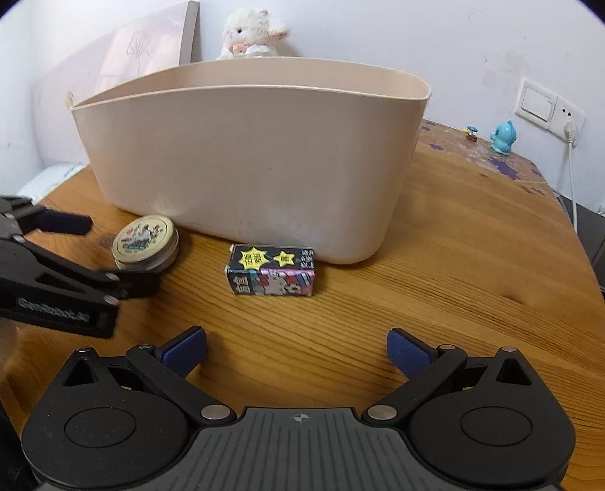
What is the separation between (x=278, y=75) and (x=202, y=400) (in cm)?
32.9

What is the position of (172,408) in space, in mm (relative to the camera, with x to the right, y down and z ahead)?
(-30, 33, 55)

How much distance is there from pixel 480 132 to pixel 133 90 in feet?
2.06

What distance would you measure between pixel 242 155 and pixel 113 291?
0.10 m

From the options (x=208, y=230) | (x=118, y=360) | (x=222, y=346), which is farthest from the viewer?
(x=208, y=230)

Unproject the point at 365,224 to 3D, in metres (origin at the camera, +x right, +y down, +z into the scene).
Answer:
(0.038, -0.023, 0.160)

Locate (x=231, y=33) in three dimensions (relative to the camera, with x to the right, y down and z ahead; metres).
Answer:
(-0.143, -0.489, 0.433)

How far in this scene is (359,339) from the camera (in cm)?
15.7

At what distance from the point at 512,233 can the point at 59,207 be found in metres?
0.54

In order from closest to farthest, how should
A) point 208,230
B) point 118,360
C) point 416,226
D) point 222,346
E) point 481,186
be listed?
point 118,360 < point 222,346 < point 208,230 < point 416,226 < point 481,186

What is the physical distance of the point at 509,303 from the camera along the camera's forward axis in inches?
6.85

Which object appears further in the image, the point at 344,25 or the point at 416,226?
the point at 344,25

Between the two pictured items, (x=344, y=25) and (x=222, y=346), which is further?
(x=344, y=25)

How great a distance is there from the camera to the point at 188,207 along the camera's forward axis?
18.6 centimetres

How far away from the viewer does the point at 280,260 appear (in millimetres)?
168

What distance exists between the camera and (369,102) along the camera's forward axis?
102 mm

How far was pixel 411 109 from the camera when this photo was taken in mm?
107

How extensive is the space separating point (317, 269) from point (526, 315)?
171mm

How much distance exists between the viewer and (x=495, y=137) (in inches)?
16.35

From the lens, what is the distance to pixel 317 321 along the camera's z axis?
0.545 feet

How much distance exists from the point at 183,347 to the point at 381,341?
4.30 inches

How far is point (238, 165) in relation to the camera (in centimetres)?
14.4

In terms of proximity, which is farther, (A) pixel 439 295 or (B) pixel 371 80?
(B) pixel 371 80
